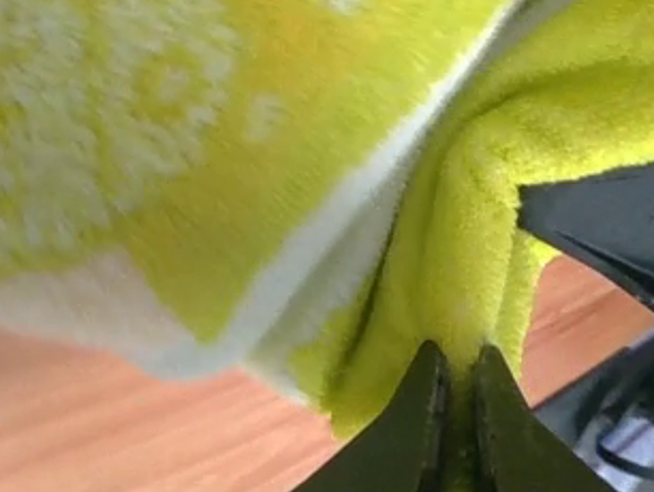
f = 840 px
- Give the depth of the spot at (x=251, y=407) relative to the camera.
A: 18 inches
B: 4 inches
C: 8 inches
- C
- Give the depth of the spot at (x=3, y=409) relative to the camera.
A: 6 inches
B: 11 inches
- A
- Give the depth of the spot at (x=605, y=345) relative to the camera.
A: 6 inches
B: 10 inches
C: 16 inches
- C
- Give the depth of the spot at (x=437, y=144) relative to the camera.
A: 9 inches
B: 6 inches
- B
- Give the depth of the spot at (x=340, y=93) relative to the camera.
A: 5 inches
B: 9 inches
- A
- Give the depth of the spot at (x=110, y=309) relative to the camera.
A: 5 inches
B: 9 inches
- A
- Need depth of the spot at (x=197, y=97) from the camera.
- 5 inches
